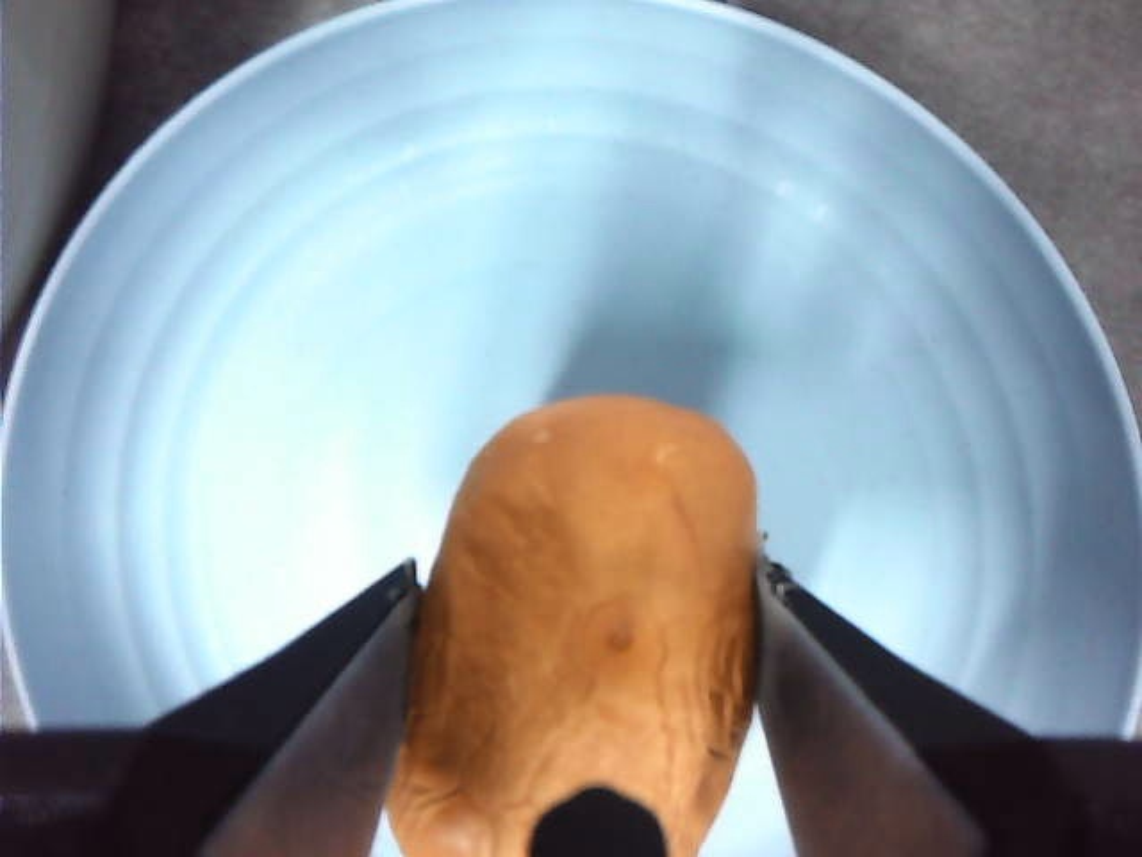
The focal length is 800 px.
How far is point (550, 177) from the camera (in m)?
0.148
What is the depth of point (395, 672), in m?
0.112
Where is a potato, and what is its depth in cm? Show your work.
Pixel: (584, 647)
Edges: (422, 609), (753, 666)
Apparent size = sqrt((753 - 422)^2 + (666 - 609)^2) = 336 px
True size: about 4.9 cm
Depth = focal length * true size / apparent size = 800 * 4.9 / 336 = 11.7 cm
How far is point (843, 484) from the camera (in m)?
0.155
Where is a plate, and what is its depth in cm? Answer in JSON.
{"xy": [441, 218], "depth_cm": 15.2}
